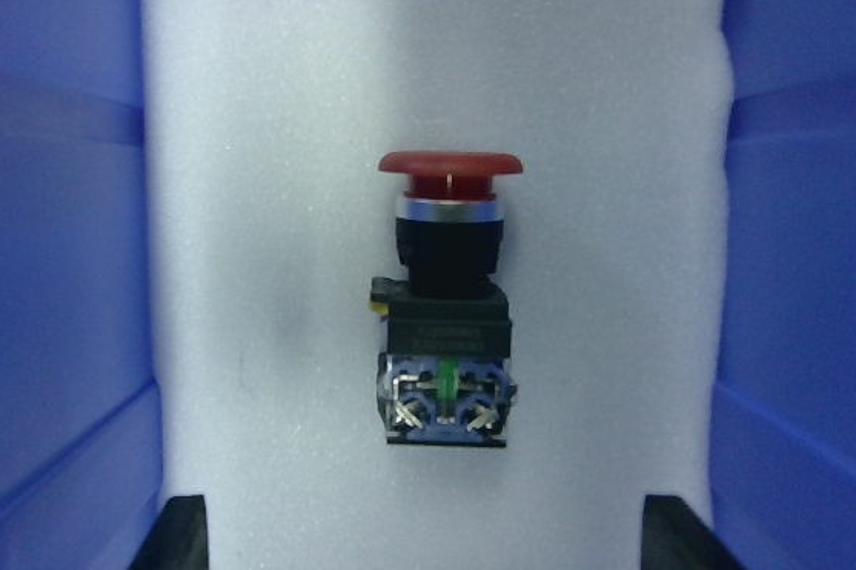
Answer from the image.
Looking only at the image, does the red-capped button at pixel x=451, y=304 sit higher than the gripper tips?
Yes.
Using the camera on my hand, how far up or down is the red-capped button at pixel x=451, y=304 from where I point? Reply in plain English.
Estimate: 0.041m up.
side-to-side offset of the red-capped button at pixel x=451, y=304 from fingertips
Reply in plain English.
Probably 0.007m to the right.
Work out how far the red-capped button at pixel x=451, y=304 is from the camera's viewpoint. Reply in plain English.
The camera is 0.185m from the red-capped button at pixel x=451, y=304.
